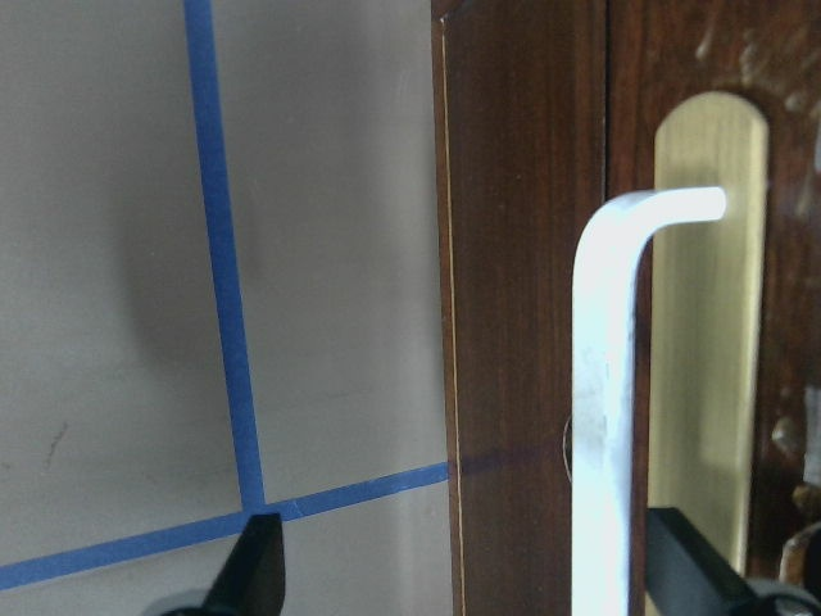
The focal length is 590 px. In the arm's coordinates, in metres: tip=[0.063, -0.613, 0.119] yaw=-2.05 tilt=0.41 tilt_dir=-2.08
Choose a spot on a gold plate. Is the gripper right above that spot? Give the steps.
Gold plate: at (699, 359)
Going straight down, the gripper lands at: (337, 408)
Offset right in the image ≈ 0.047 m
Offset up in the image ≈ 0.047 m
Image right, in the arm's axes = (cos(yaw), sin(yaw)) = (cos(-2.05), sin(-2.05)) = (-0.461, -0.887)
Image up, in the arm's axes = (-sin(yaw), cos(yaw)) = (0.887, -0.461)
Move = offset right * image right + offset up * image up = 0.047 * (-0.461, -0.887) + 0.047 * (0.887, -0.461) = (0.020, -0.063) m
Goal = tip + move = (0.063, -0.613) + (0.020, -0.063) = (0.083, -0.676) m
Length of the move = sqrt(0.020^2 + (-0.063)^2) = 0.066 m
Lined up (within 0.02 m)? 0.066 >= 0.02, so no
